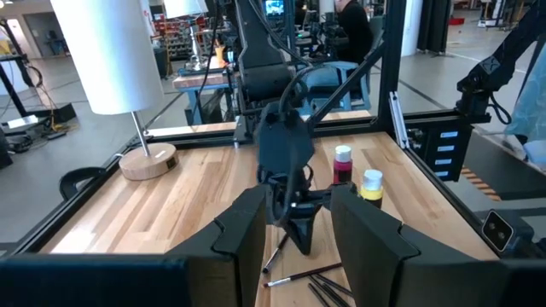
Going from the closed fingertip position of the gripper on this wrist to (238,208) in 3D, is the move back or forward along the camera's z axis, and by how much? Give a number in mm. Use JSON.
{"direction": "back", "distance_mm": 26}

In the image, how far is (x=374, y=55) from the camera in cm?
67.2

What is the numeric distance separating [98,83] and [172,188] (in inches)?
10.18

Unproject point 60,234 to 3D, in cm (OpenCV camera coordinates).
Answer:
(-39.9, 14.7, 50.8)

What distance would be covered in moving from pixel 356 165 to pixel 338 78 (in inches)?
55.46

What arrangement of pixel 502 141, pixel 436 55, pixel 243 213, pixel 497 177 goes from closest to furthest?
pixel 243 213 → pixel 497 177 → pixel 502 141 → pixel 436 55

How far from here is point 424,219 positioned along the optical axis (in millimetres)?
452

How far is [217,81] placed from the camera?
1718 millimetres

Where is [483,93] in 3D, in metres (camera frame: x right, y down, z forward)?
(0.550, -0.165, 0.721)

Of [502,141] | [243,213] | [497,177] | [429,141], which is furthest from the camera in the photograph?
[502,141]

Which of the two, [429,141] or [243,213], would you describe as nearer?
[243,213]

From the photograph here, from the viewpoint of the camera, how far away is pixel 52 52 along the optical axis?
4.978 meters

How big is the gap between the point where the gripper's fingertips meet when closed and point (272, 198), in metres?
0.225

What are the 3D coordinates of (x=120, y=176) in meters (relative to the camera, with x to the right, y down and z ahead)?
(-0.386, 0.051, 0.688)

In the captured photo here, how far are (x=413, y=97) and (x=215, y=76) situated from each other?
2.574m

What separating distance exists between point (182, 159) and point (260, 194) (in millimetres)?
684

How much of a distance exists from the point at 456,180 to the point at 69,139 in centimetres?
405.6

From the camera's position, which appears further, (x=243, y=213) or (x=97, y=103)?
(x=97, y=103)

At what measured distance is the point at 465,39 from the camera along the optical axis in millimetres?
5199

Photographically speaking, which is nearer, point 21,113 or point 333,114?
point 333,114

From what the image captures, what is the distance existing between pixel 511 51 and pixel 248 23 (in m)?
0.660

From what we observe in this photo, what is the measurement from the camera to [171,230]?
0.490 meters

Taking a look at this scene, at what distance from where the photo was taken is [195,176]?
648mm

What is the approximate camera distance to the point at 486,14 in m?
5.343

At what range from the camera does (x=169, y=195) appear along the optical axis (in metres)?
0.589

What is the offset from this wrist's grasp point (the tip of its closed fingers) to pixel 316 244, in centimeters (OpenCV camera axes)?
(5.5, 11.8, 31.9)

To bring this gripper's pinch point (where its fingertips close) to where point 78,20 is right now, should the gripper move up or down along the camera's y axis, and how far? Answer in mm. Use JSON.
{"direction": "up", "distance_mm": 263}
